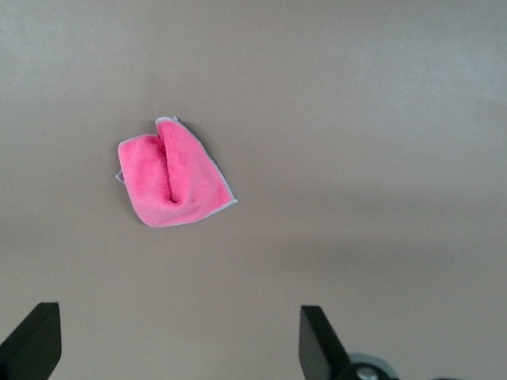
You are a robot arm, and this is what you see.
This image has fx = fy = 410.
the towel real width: 4.6 in
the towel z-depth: 20.5 in
